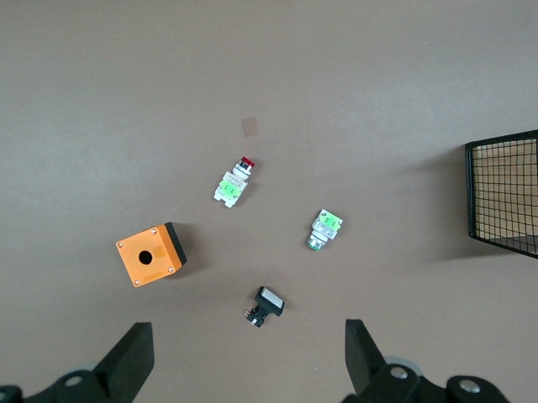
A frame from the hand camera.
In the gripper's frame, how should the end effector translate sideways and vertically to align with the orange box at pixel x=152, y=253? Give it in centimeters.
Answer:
left: 17.2 centimeters, then down: 4.1 centimeters
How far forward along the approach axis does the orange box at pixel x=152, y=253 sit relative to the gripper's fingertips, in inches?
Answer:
12.9 inches
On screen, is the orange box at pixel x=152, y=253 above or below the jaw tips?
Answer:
above
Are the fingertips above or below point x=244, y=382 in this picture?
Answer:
above
